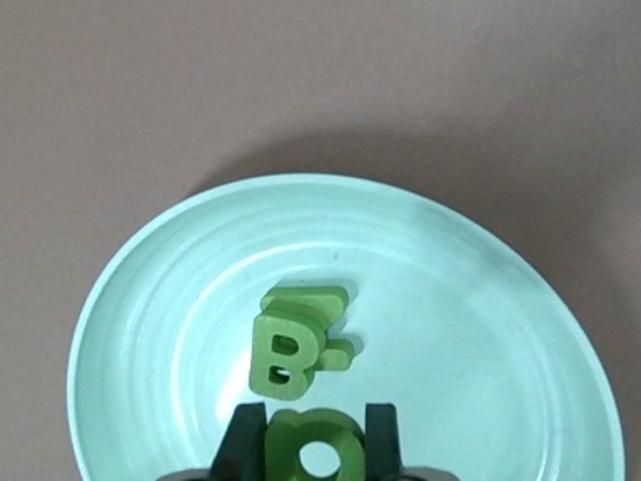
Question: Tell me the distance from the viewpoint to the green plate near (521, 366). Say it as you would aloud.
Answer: Two hundred nineteen millimetres

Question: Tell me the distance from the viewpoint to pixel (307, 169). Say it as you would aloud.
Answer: Two hundred thirty millimetres

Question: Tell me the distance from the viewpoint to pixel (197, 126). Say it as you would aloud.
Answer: Two hundred thirty-six millimetres

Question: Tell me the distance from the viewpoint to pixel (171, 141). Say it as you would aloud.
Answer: Two hundred forty-one millimetres

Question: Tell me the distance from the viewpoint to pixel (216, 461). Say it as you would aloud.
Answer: One hundred thirty-five millimetres

